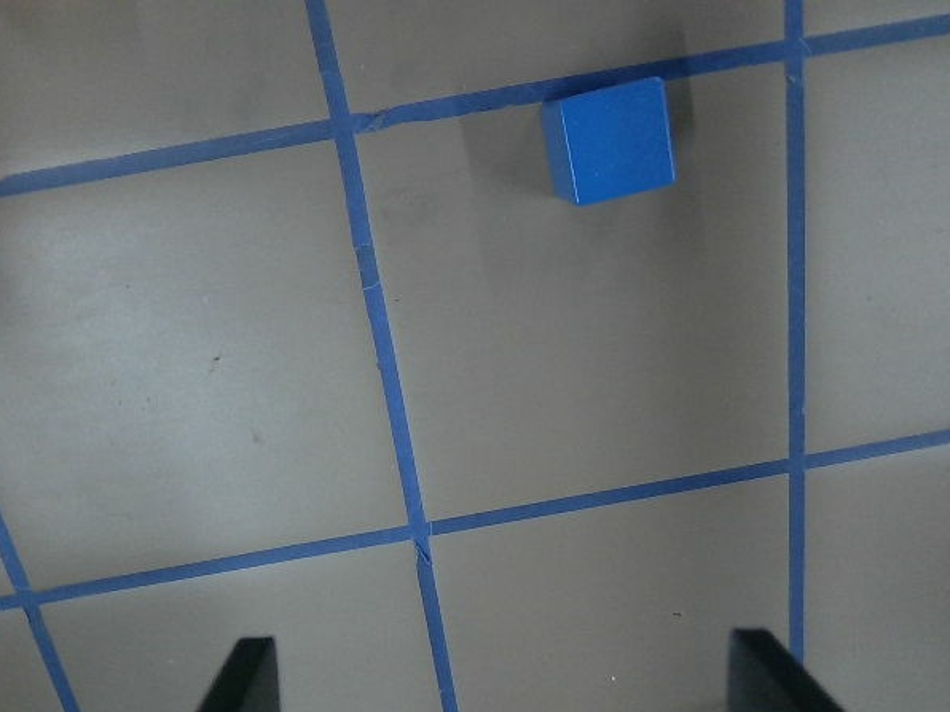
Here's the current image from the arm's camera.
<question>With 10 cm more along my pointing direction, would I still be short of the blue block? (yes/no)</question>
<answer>Yes</answer>
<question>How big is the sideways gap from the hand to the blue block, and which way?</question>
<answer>6 cm to the right</answer>
